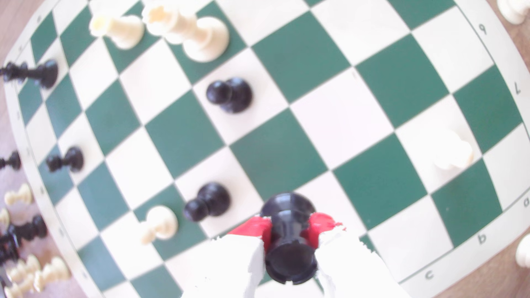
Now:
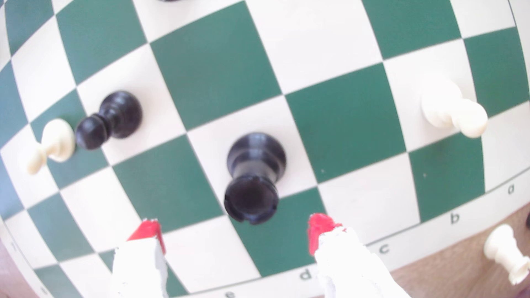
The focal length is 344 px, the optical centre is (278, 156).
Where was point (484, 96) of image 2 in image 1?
[480, 134]
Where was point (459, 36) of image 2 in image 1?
[448, 93]
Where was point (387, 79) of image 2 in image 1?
[401, 143]
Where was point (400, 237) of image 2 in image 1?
[439, 262]
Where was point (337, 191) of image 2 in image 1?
[383, 235]
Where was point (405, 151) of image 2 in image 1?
[427, 194]
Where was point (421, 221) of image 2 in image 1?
[454, 247]
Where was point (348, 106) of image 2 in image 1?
[377, 169]
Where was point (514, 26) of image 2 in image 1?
[493, 65]
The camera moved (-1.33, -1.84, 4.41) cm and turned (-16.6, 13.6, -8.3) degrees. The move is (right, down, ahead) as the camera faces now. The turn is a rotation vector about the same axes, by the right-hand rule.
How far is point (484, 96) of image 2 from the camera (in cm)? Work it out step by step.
In image 1: (480, 134)
Lens distortion: too large to triangulate
Depth by eye ≈ 11.4 cm
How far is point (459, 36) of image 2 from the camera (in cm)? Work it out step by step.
In image 1: (448, 93)
Lens distortion: too large to triangulate
Depth by eye ≈ 10.6 cm
